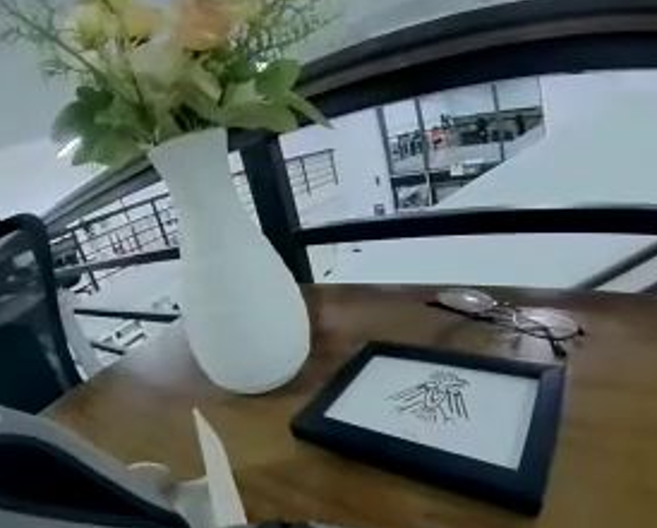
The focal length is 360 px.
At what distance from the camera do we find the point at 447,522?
0.459 ft

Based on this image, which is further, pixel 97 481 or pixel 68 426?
pixel 68 426

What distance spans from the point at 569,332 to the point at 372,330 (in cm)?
16.9

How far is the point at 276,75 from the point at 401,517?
0.26m

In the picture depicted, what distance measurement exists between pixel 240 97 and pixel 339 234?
1.115ft

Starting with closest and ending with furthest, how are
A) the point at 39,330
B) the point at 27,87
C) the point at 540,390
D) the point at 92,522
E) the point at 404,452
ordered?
the point at 92,522 → the point at 404,452 → the point at 540,390 → the point at 39,330 → the point at 27,87

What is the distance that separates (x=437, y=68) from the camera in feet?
1.29

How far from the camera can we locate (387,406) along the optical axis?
0.717 ft

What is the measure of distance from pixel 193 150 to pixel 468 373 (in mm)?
240

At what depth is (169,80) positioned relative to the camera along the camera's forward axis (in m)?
0.20

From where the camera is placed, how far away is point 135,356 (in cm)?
40.5

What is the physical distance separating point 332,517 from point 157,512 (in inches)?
3.56

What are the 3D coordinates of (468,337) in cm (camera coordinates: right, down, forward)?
(11.8, 5.7, 29.2)

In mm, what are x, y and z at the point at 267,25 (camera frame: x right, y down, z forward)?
(-30, -135, 192)

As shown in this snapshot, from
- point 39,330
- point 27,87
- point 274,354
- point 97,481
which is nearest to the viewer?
point 97,481

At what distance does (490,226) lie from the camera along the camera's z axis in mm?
440

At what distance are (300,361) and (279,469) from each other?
9.8 centimetres

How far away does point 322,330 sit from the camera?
36.2 centimetres

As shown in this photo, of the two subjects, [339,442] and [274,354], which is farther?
[274,354]

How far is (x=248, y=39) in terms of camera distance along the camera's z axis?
19.3 cm

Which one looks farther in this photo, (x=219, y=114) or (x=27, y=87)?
(x=27, y=87)

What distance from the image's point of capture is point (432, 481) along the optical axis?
16.1 centimetres

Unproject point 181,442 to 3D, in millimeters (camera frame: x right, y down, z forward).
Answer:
(-111, 131, 233)
